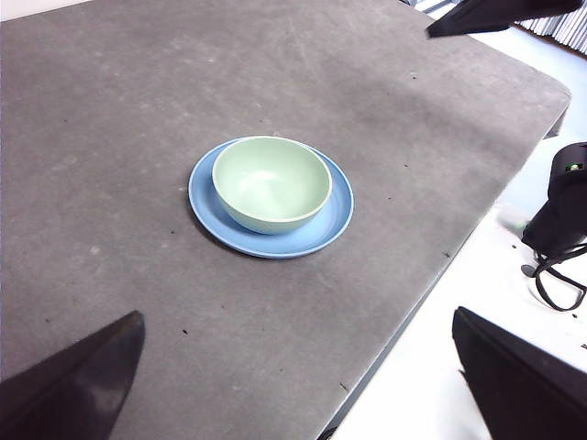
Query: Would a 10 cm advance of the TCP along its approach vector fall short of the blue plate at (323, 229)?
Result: Yes.
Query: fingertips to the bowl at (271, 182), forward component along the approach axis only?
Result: ~40.9 cm.
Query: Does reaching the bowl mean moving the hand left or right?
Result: Left.
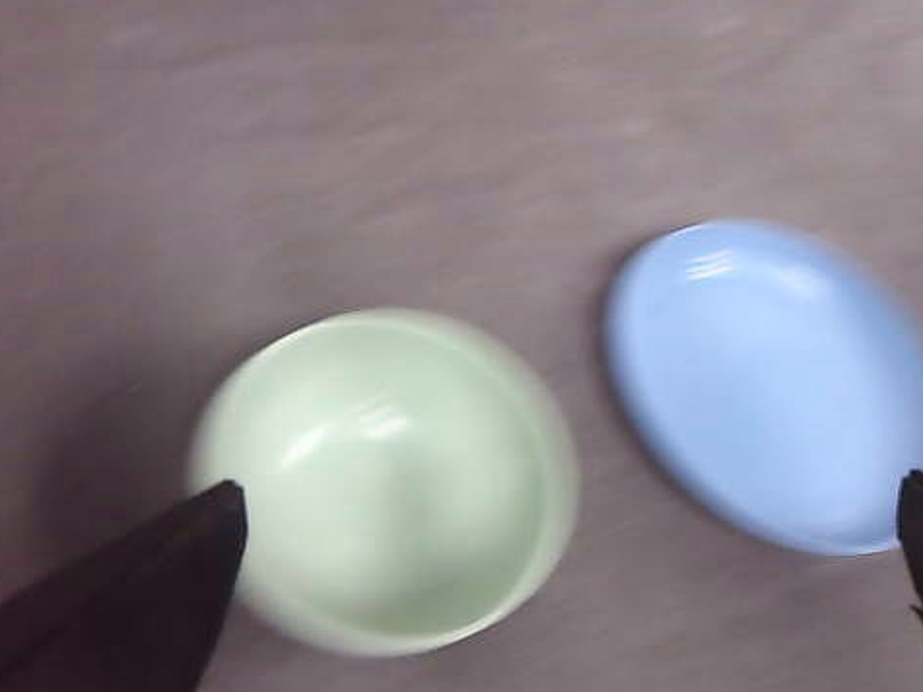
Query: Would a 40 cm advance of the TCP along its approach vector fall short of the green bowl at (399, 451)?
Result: No.
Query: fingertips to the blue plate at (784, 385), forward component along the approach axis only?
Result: ~34.0 cm.
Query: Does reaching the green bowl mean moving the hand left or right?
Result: Left.
